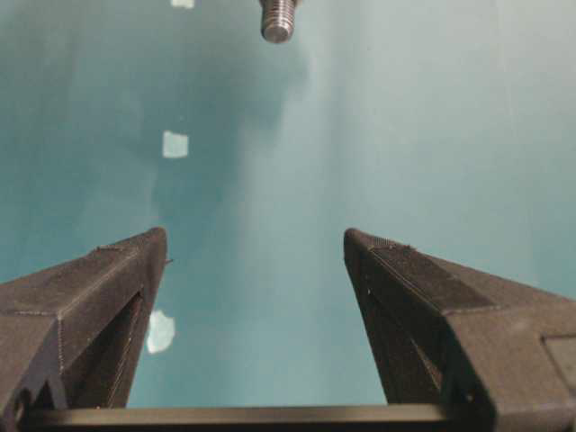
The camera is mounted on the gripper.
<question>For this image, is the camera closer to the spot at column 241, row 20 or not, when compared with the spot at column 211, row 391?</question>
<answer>No</answer>
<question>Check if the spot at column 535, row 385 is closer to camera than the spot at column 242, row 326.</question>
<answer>Yes</answer>
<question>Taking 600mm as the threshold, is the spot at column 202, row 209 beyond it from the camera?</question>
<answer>No</answer>
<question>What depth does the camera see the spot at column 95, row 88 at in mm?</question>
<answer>284</answer>
